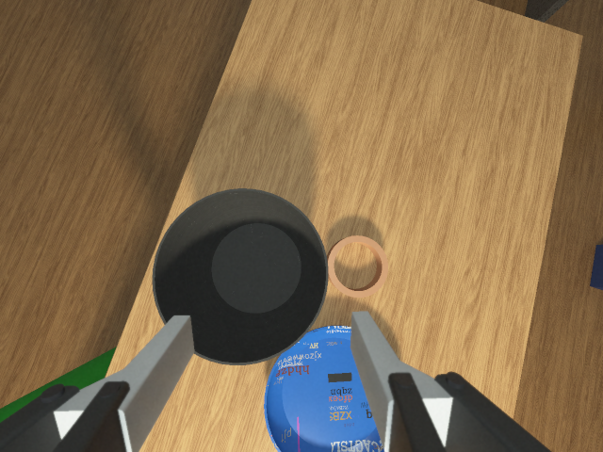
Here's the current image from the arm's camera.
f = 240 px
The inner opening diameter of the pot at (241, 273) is 7.4 inches.
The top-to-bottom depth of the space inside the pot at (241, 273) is 4.9 inches.
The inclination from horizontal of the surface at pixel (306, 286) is 75°.
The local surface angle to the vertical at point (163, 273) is 2°.
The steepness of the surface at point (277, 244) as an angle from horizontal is 0°.
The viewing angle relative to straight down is 7°.
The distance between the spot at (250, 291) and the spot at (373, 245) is 8.2 inches.
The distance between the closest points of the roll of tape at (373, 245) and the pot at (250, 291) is 1.1 inches.
